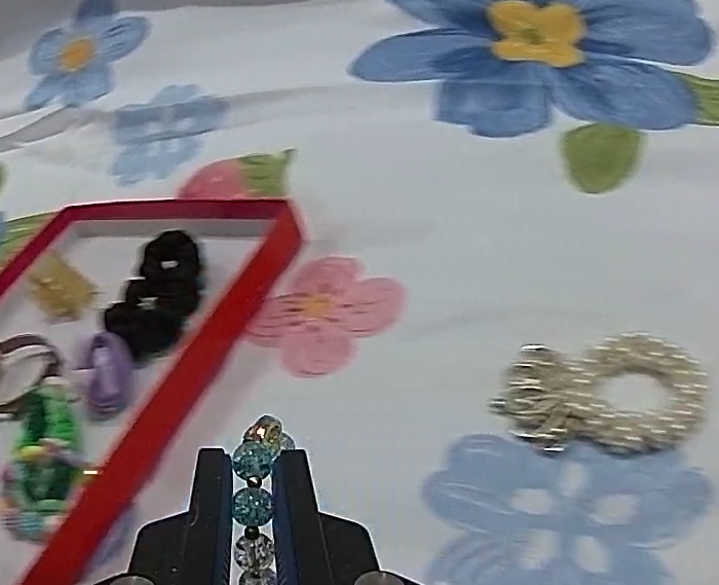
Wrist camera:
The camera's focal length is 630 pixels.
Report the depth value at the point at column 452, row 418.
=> 26.1 cm
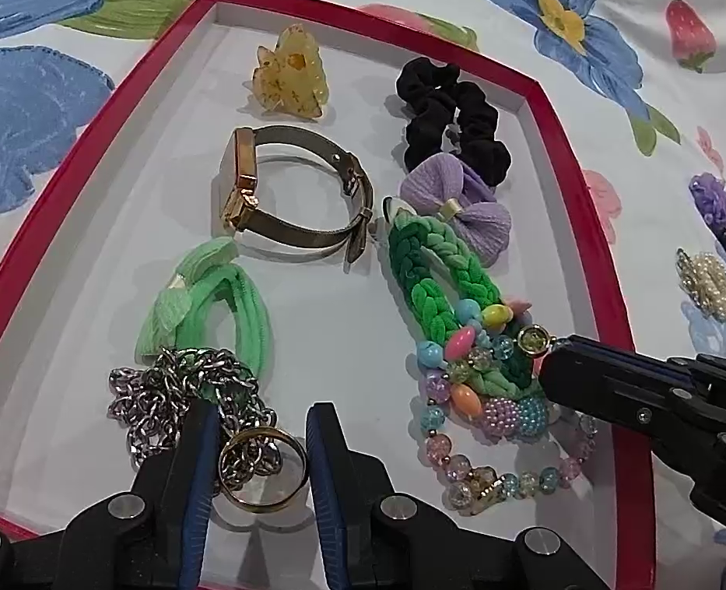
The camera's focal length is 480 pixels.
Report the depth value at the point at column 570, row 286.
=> 21.2 cm
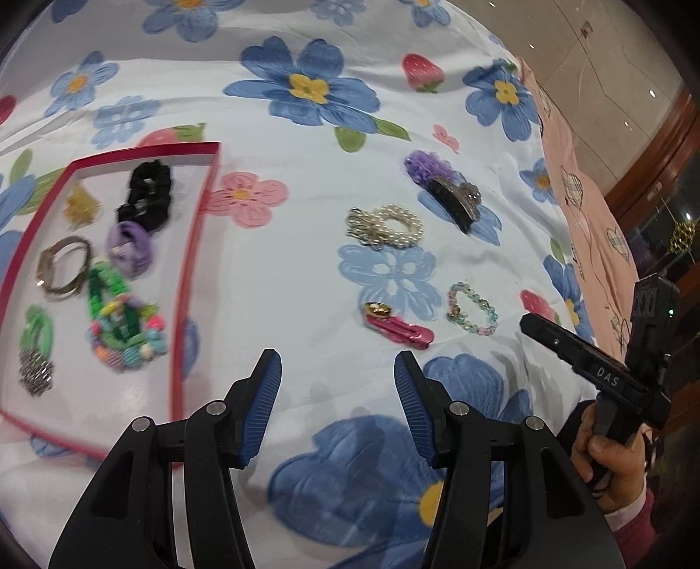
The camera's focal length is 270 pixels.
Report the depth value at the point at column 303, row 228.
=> 24.3 cm
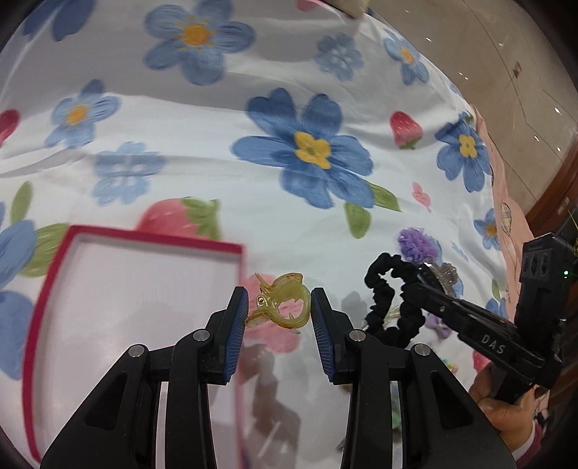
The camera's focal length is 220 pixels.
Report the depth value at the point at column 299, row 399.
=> 16.1 cm
